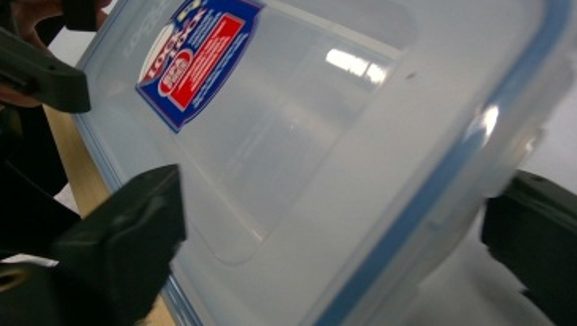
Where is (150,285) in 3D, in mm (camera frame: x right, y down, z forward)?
(-29, 26, 75)

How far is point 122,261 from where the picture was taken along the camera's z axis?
0.212 feet

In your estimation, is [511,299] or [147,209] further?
[511,299]

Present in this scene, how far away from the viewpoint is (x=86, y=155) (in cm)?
32.4

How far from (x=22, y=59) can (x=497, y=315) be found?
0.205m

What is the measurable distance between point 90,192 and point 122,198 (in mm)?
260

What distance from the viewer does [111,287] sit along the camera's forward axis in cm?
6.2

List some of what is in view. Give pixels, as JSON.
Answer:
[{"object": "container", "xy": [348, 130]}]

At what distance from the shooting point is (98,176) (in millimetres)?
302

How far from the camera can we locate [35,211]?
41.0cm

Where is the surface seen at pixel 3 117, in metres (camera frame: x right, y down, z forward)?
(-0.290, -0.046, 0.361)

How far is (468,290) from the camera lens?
11.9cm

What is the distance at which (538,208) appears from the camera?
2.85 inches

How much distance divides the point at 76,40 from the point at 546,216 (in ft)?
1.495

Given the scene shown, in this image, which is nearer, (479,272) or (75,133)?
(479,272)

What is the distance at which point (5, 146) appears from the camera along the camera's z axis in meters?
0.354

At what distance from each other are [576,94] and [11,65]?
0.731 ft

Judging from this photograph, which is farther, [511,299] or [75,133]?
[75,133]
